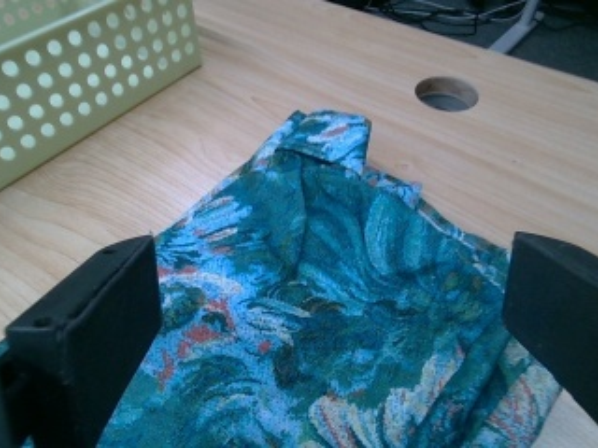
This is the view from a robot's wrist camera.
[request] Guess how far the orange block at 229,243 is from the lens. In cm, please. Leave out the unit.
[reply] not visible
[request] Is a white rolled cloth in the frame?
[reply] no
[request] i need the depth for the cloth at 318,299
In cm, please. Leave out the unit.
[reply] 19.9
